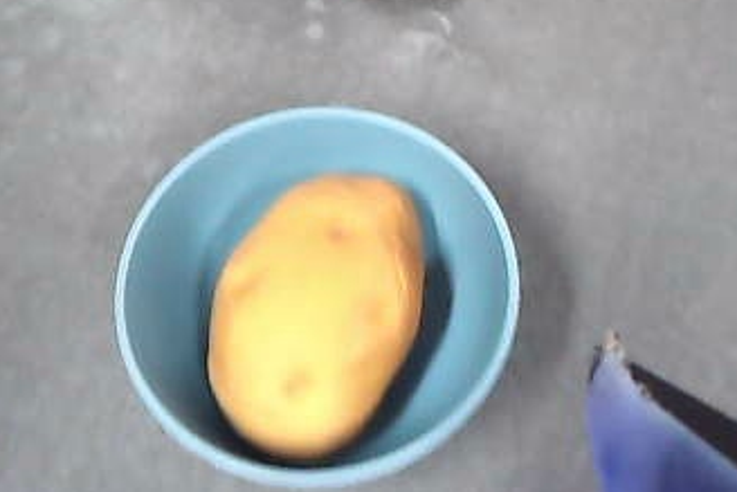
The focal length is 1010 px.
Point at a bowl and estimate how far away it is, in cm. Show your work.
Position in the image: (169, 290)
Edge pixels: (115, 297), (517, 297)
Span in the image = 517 − 115 = 402 px
True span ≈ 11.9 cm
Depth = focal length × true span ÷ span in the image = 1010 × 11.9 ÷ 402 = 29.9 cm
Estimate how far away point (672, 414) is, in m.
0.111
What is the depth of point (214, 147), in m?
0.329
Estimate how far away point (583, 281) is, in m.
0.349
